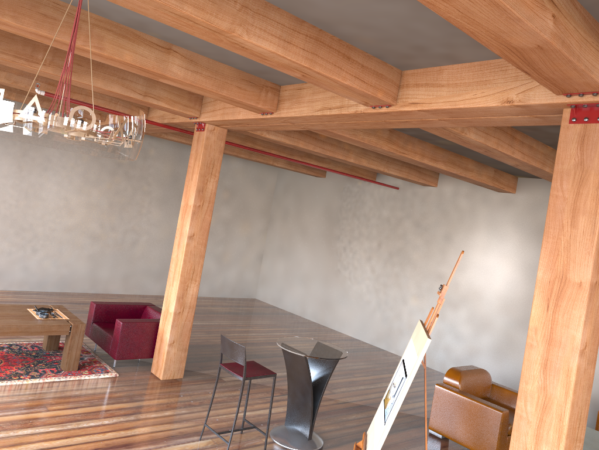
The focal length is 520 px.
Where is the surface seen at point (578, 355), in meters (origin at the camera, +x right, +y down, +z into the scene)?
(1.52, 0.84, 2.83)

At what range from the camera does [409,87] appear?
383 cm

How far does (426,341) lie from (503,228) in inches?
222

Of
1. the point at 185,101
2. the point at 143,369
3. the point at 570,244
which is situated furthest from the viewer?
the point at 143,369

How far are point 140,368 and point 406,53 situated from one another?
4974 millimetres

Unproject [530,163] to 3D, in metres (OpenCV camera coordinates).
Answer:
(2.39, -0.39, 5.37)

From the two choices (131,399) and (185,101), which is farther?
(185,101)

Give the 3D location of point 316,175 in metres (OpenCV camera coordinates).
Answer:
(0.38, -0.56, 11.39)

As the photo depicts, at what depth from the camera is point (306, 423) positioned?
503cm

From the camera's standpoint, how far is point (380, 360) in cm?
883

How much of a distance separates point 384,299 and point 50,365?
5965mm

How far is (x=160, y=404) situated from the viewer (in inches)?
213

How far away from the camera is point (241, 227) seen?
12.3 metres

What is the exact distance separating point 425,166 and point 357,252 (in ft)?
13.1

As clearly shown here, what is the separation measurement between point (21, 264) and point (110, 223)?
1.72 meters

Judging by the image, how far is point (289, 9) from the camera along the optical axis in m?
3.11

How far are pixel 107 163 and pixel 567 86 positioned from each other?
29.4 feet

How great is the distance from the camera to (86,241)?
32.8ft

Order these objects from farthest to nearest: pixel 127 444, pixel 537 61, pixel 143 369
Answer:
pixel 143 369, pixel 127 444, pixel 537 61

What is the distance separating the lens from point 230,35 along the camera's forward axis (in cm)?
295

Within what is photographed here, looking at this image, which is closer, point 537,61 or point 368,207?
point 537,61

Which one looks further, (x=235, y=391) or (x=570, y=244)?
(x=235, y=391)

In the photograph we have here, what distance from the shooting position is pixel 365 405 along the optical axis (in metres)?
6.48
